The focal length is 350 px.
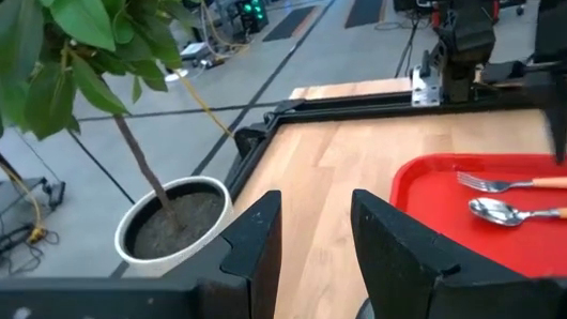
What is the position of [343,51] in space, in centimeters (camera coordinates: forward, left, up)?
(341.1, -60.0, 106.9)

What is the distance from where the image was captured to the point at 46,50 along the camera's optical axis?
0.681 feet

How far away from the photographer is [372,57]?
3133mm

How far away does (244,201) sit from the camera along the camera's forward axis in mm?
595

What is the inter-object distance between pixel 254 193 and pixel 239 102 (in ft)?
8.47

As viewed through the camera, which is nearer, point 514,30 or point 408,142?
point 408,142

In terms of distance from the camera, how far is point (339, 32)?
3.94m

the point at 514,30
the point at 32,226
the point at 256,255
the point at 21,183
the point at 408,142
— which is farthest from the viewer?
the point at 514,30

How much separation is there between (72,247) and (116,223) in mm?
264

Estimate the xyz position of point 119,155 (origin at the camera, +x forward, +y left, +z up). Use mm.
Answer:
(2837, 1348, 32)

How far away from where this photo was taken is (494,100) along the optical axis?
611mm

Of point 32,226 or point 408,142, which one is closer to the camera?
point 408,142

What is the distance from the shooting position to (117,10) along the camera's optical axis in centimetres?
20.4

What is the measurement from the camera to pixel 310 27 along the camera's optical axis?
4.39 metres

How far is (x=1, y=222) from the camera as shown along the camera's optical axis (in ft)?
7.46

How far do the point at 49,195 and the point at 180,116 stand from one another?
120.6 centimetres

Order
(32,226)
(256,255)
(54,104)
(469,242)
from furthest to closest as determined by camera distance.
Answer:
(32,226) > (469,242) > (54,104) > (256,255)

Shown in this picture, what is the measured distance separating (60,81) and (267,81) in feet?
10.38

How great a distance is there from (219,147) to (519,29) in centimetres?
262.8

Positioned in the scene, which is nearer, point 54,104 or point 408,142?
point 54,104

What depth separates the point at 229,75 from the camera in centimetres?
371.4

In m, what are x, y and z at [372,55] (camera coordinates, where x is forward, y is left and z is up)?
(3.178, -0.827, 0.968)

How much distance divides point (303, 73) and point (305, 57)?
0.41 metres
